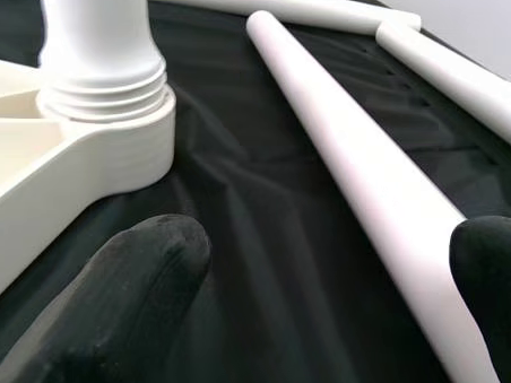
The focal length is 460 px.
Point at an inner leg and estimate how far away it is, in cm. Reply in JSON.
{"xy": [362, 189], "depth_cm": 19.6}
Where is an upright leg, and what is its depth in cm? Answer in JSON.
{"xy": [102, 53], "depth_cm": 18.4}
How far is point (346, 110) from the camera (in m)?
0.244
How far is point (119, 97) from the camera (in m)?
0.191
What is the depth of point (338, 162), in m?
0.219
